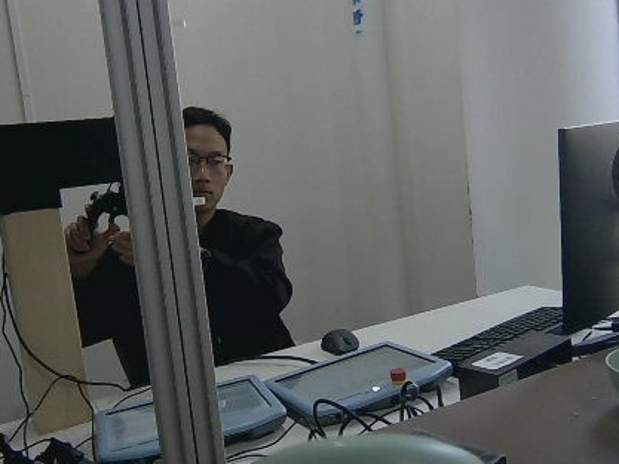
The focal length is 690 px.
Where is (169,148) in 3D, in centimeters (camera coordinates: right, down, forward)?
(-13.7, -8.2, 68.2)

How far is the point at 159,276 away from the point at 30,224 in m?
0.605

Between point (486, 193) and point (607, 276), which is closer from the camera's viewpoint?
point (607, 276)

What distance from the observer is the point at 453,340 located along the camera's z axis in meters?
1.457

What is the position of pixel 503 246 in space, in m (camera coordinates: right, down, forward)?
(0.741, 0.057, 2.622)

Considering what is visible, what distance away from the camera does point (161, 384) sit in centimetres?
69.5

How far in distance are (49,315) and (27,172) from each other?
252 millimetres

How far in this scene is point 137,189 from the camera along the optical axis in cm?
67.4

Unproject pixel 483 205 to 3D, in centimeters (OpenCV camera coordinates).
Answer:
(64.3, -9.9, 254.7)

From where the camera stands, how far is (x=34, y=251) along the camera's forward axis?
3.943 feet

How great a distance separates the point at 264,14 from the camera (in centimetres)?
267.8

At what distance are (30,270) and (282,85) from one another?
1717 mm

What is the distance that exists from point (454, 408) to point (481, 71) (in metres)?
1.839

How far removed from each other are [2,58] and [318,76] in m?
1.174

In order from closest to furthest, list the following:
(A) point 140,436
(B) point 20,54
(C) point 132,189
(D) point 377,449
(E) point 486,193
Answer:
(D) point 377,449, (C) point 132,189, (A) point 140,436, (B) point 20,54, (E) point 486,193

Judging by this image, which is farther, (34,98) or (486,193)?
(486,193)

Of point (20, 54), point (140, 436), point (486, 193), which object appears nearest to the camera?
point (140, 436)

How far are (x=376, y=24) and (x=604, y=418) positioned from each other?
2097 mm

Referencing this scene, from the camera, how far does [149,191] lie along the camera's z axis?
2.225 feet

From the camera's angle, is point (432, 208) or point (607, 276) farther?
point (432, 208)

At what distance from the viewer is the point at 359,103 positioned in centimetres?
275.6

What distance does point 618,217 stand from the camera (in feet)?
3.723

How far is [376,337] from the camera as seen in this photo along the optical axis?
61.28 inches
